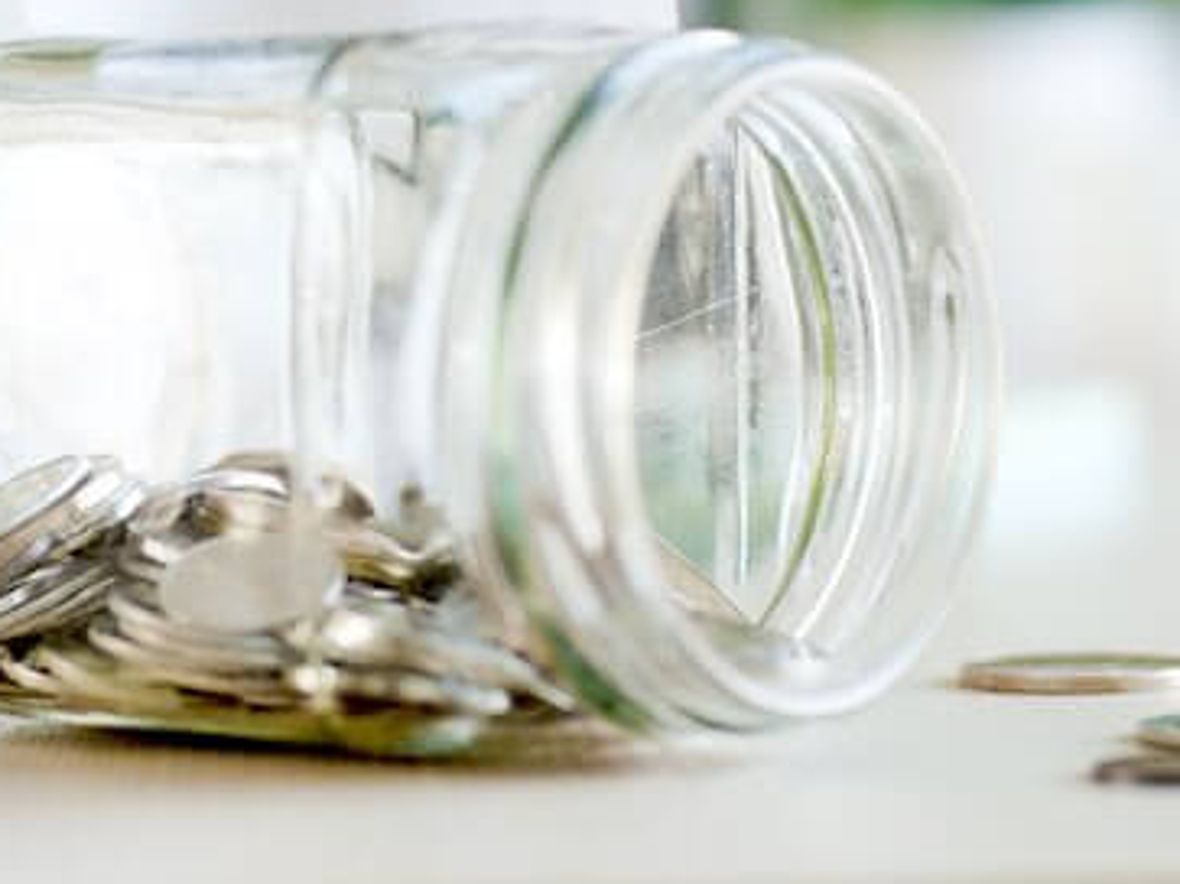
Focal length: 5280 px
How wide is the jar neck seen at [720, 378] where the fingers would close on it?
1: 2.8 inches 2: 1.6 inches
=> 1
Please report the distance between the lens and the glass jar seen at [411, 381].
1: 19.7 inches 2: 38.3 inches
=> 1
